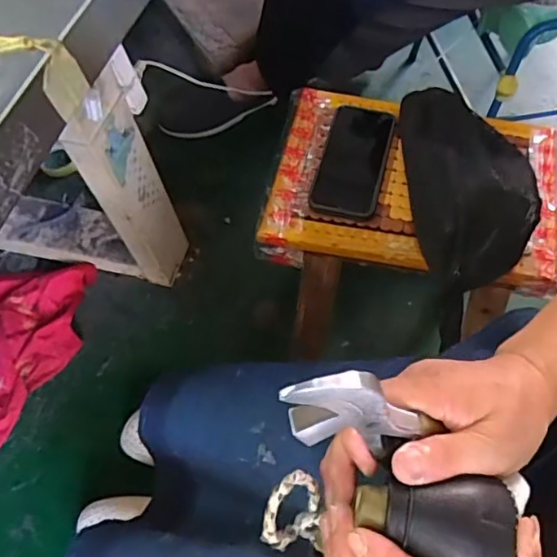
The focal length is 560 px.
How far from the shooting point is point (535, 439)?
0.297 metres

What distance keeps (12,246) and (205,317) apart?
0.378 meters

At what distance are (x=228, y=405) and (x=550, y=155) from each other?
0.497 meters

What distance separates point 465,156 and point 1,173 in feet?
1.442

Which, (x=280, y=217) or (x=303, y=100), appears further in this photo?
(x=303, y=100)

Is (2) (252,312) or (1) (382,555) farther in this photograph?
(2) (252,312)

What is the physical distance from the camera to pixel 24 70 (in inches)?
17.62

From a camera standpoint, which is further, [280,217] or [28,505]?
[28,505]

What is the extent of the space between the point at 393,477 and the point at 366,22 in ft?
2.731

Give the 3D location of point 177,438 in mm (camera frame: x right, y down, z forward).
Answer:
(-83, 141, 528)

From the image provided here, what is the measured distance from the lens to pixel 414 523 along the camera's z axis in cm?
27.2

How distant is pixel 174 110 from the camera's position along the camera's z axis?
134.5 cm

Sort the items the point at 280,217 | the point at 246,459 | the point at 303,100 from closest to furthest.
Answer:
1. the point at 246,459
2. the point at 280,217
3. the point at 303,100

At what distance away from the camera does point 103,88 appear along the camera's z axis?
0.735 metres

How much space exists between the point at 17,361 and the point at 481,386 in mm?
974

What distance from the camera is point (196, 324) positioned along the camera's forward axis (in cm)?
112.8

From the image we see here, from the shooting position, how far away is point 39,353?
1.091 metres

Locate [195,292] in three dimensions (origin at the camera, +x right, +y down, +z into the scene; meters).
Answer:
(-0.157, 0.025, 1.188)

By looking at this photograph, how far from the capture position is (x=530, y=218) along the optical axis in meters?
0.568

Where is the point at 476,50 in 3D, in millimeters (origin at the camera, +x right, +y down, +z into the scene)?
(473, -542, 1229)

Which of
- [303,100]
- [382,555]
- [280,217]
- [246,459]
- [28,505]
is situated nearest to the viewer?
[382,555]

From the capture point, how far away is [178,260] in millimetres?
1130

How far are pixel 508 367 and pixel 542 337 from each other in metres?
0.036
